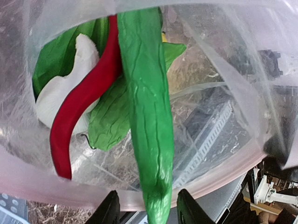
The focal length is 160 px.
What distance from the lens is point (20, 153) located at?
0.547 ft

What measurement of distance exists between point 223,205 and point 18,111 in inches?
27.01

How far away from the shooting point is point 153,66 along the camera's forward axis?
0.289 ft

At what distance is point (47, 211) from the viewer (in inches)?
7.48

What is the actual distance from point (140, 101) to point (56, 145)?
0.195ft

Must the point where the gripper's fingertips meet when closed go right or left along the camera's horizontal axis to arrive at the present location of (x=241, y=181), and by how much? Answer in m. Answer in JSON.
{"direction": "right", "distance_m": 0.421}

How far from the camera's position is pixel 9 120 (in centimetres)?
15.5

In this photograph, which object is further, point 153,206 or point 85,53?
point 85,53

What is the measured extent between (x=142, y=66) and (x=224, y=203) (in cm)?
64.9

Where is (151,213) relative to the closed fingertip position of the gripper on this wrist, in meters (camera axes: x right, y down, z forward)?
(0.002, 0.018, 0.006)

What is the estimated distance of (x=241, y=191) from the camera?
59.5cm

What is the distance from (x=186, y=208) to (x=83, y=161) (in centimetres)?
19.3

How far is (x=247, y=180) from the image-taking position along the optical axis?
60.5 cm

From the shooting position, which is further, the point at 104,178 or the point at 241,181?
the point at 241,181

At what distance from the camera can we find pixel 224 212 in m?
0.51

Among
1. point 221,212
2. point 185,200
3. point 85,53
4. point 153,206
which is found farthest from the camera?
point 221,212

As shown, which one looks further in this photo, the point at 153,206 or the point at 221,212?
the point at 221,212

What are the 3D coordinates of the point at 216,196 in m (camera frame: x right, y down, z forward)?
(0.243, 0.284, 0.453)

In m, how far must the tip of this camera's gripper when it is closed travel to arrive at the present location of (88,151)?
0.16

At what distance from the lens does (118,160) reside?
0.828 ft

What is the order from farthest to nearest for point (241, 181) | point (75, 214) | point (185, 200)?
1. point (241, 181)
2. point (75, 214)
3. point (185, 200)

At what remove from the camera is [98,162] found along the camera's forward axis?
0.24 meters

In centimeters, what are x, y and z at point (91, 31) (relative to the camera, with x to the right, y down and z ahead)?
(-5.2, -7.8, 13.5)

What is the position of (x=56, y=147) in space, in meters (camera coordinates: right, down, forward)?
(-0.056, 0.022, 0.089)

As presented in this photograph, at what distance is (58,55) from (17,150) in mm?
140

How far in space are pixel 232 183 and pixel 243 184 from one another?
0.16 m

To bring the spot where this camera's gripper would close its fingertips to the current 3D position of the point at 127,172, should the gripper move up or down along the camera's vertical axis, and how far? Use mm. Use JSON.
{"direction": "down", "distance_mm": 49}
